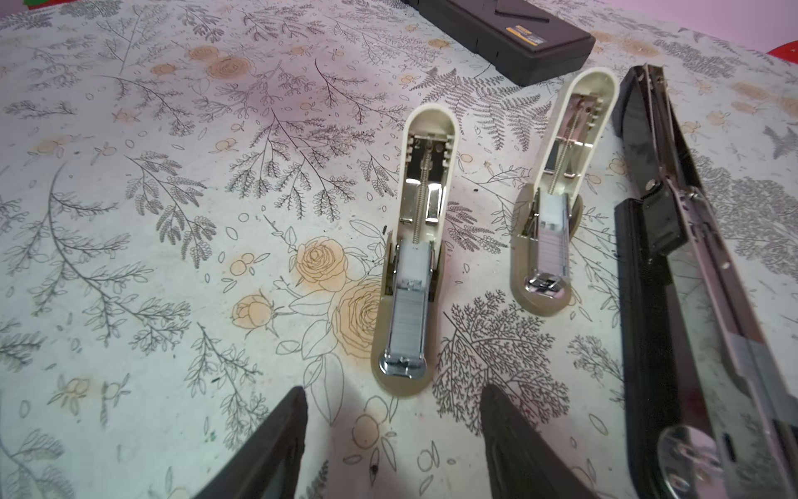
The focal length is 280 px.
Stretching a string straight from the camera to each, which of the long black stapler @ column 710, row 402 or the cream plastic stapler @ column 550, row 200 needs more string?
The cream plastic stapler.
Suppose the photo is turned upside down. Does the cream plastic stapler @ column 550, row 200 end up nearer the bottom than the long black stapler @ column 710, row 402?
Yes.
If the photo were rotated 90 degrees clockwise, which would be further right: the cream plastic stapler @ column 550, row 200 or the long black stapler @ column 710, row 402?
The cream plastic stapler.
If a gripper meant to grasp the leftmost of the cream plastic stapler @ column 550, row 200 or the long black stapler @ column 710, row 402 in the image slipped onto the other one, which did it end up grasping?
The long black stapler.
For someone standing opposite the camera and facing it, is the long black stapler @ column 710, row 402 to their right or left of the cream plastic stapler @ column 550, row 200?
Left.
